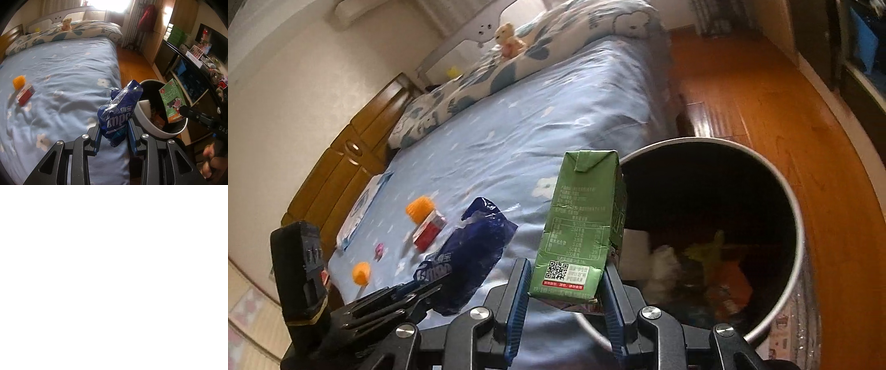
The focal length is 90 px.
1. What's the depth to the blue flowered bed sheet at (64,68)?
approximately 34.4 centimetres
2. For this photo, is the surface at (74,75) or the crumpled dark blue plastic wrapper at (120,108) closer to the camera?
the crumpled dark blue plastic wrapper at (120,108)
3. Tell me: the surface at (64,149) or the surface at (97,101), which is nearer the camera?
the surface at (64,149)
4. Along the camera's optical axis, how much farther is the surface at (125,35) than the surface at (166,64)?
approximately 58.9 centimetres
5. nearer the camera? the surface at (81,34) or the surface at (48,80)
the surface at (48,80)
